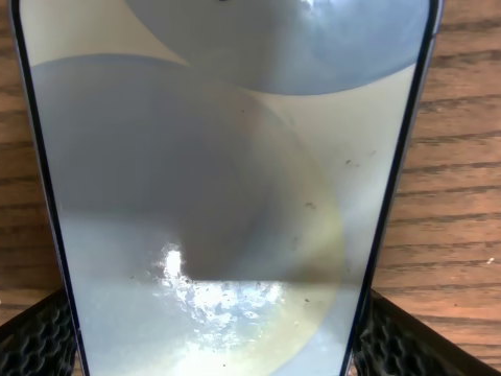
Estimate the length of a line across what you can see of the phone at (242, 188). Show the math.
True size: about 7.7 cm
Edge pixels: (44, 188), (395, 188)
Size in pixels = 395 - 44 = 351 px
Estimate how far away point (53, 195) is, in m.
0.074
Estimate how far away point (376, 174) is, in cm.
7.0
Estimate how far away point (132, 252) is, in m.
0.079
